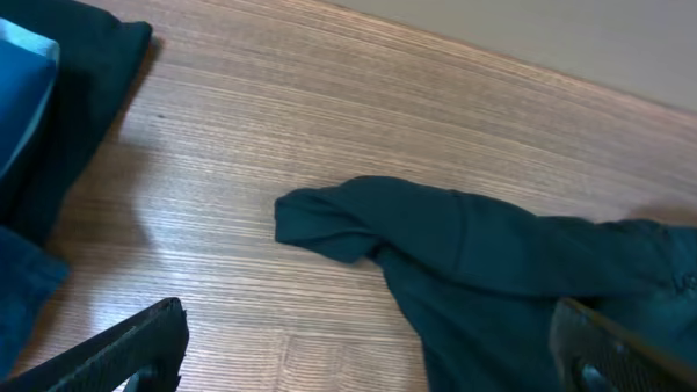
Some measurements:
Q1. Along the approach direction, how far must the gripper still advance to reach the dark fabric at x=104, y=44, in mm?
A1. 211 mm

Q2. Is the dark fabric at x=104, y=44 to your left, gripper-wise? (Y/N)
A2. Y

